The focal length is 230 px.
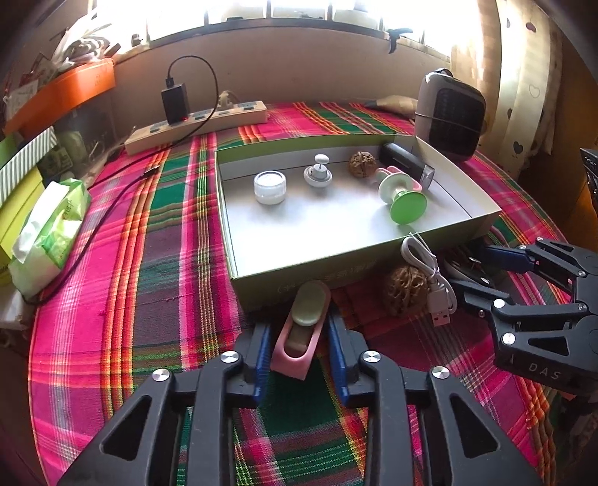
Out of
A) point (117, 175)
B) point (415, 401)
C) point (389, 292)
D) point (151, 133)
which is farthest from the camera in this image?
point (151, 133)

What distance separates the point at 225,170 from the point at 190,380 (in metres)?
0.185

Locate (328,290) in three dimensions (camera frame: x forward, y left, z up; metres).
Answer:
(0.115, -0.015, -0.018)

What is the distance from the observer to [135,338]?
11.3cm

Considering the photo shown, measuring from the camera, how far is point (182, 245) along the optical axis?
163 mm

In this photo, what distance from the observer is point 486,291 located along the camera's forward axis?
0.336 feet

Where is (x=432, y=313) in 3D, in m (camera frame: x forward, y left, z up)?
(0.116, -0.079, -0.035)

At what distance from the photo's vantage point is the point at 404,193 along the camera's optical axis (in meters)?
0.154

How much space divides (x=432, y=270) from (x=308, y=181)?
0.129 meters

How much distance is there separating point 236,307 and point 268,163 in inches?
5.69

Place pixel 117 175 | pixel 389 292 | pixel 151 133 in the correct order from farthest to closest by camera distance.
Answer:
pixel 151 133 > pixel 117 175 > pixel 389 292

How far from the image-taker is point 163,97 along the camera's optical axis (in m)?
0.257

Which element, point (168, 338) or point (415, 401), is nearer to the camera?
point (415, 401)

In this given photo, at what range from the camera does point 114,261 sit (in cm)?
15.0

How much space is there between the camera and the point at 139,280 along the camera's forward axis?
5.51 inches

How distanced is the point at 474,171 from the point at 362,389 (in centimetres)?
38.3

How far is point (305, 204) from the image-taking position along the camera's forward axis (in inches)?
7.46

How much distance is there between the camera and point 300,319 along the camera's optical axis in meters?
0.103

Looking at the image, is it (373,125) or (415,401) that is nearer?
(415,401)

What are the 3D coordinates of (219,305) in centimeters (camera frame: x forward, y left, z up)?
(13.2, 4.8, -3.1)

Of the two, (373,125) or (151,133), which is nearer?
(151,133)

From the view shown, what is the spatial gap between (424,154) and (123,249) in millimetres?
335

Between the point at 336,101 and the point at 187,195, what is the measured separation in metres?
0.447
